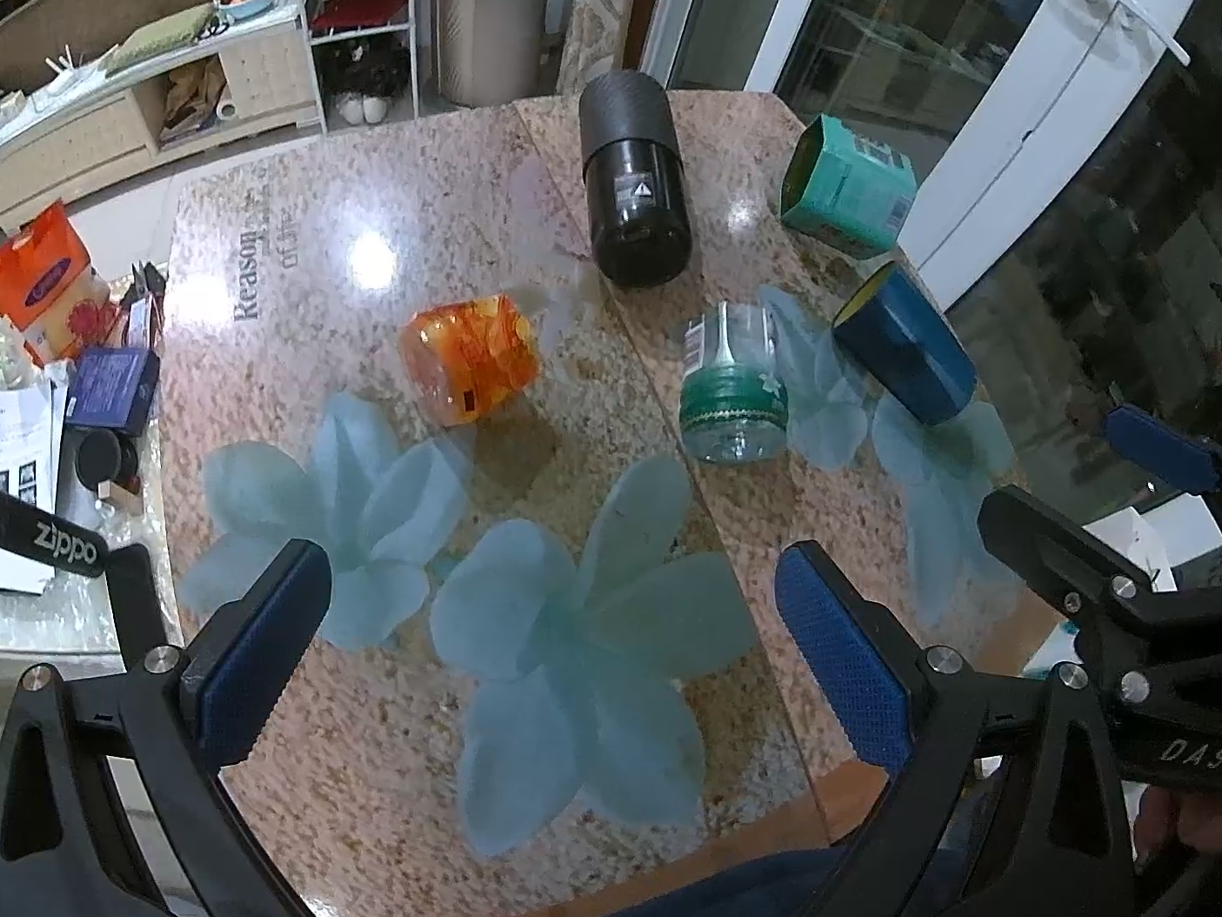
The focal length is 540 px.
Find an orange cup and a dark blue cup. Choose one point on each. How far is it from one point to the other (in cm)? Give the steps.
Orange cup: pixel (470, 362), depth ≈ 26.5 cm
Dark blue cup: pixel (904, 358), depth ≈ 33.2 cm
Gap in the image plane ≈ 29.6 cm
Depth gap = 33.2 - 26.5 = 6.7 cm
Total distance = √(gap in the image plane² + depth gap²) = √(29.6² + 6.7²) = 30.3 cm
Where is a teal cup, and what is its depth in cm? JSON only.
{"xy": [847, 185], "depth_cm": 35.6}
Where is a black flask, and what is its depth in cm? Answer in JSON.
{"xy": [633, 192], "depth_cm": 32.5}
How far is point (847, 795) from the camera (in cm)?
23.2
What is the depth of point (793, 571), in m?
0.103
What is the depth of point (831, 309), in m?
0.397
